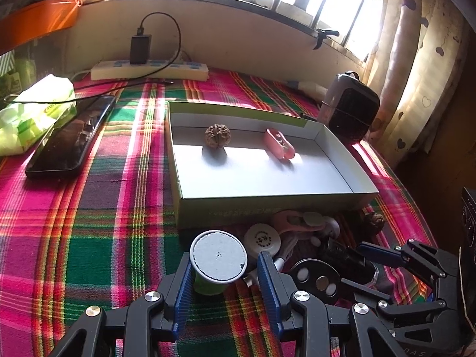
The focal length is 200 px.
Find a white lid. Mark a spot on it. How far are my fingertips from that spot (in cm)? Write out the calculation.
Where the fingertips would meet: at (225, 258), depth ≈ 13.1 cm
White lid: at (218, 255), depth ≈ 11.2 cm
Forward = object depth − fingertip depth = 11.2 − 13.1 = -1.9 cm
Right of the fingertips ≈ -0.4 cm
Down from the fingertips ≈ -0.7 cm
Straight-line distance = √(forward² + right² + down²) = √((-1.9)² + (-0.4)² + (-0.7)²) = 2.1 cm
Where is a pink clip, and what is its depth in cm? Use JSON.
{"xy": [280, 147], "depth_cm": 23.1}
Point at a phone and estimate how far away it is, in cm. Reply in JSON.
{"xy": [62, 151], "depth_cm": 15.8}
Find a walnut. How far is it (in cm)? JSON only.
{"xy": [218, 136], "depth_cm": 20.3}
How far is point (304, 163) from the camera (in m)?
0.252
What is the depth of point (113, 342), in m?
0.061
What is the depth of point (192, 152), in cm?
20.6
